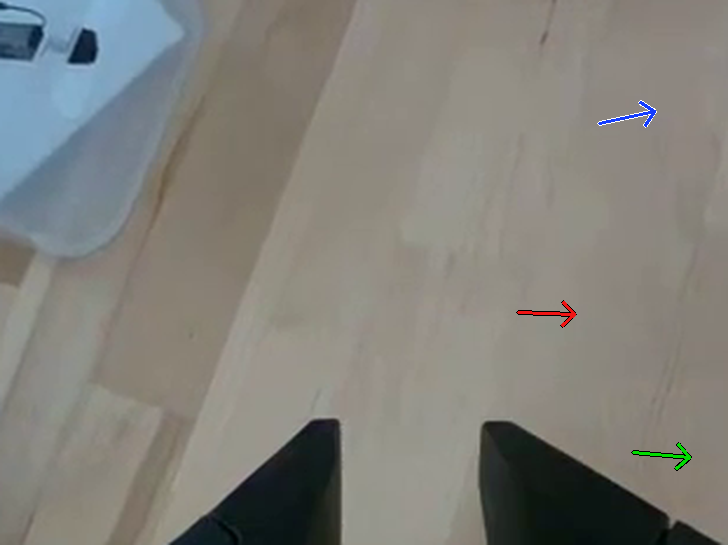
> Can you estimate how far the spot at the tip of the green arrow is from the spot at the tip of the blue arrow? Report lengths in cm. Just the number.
11.5
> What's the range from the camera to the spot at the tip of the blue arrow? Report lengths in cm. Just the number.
26.3
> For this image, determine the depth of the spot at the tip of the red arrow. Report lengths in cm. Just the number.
24.5
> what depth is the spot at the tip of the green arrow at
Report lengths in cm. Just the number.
22.4
